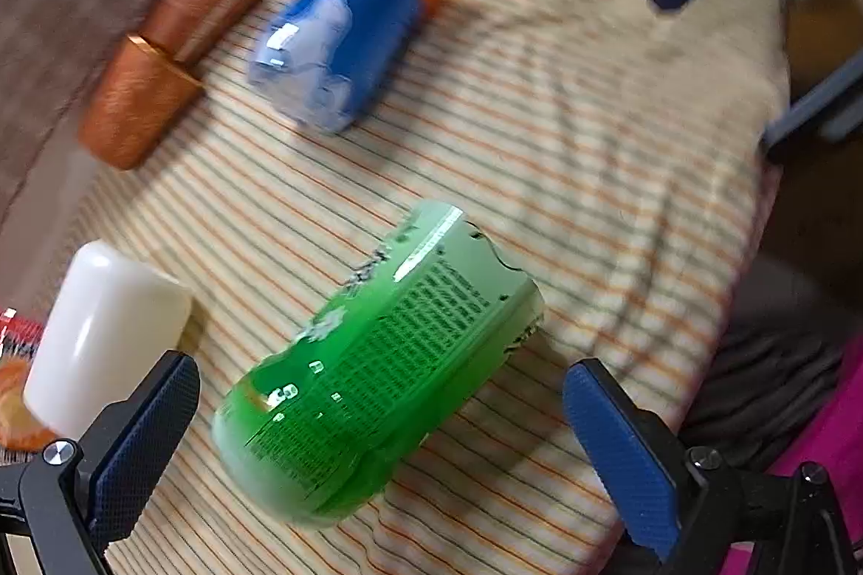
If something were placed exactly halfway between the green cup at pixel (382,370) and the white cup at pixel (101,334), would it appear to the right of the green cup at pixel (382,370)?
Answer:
no
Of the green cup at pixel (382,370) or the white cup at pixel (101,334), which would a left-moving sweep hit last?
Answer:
the white cup
